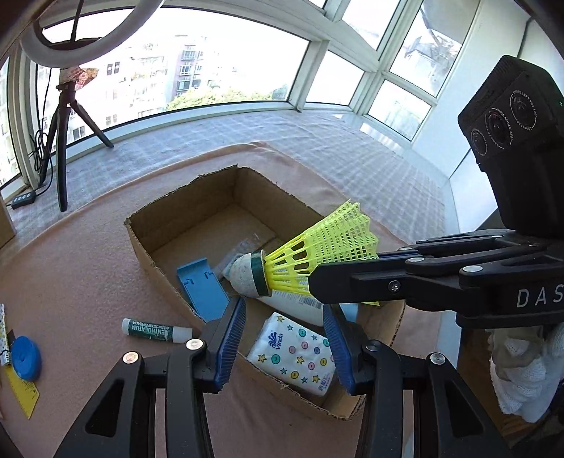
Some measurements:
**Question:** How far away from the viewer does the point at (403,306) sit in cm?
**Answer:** 19.5

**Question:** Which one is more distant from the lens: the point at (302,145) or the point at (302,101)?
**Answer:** point at (302,101)

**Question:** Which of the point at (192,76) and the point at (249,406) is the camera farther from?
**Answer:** point at (192,76)

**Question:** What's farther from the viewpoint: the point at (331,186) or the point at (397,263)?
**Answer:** point at (331,186)

